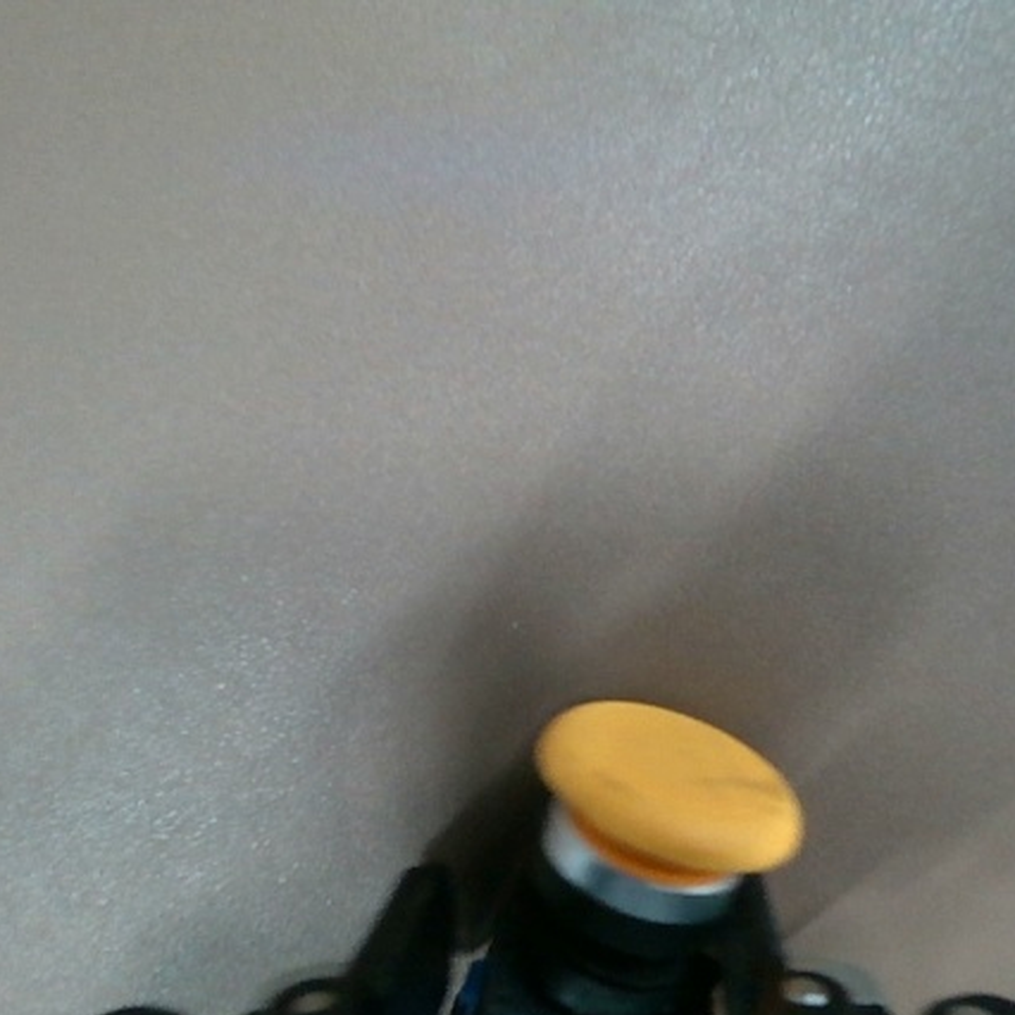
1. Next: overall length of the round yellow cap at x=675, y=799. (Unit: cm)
4 centimeters.
